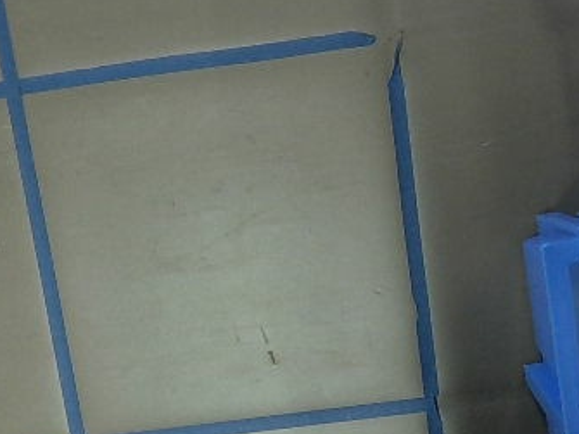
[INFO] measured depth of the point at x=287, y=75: 19.9 in
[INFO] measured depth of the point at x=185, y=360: 20.9 in
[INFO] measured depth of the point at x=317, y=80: 19.8 in
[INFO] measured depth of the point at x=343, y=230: 20.0 in
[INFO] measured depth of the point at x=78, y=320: 21.1 in
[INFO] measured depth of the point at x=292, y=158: 20.0 in
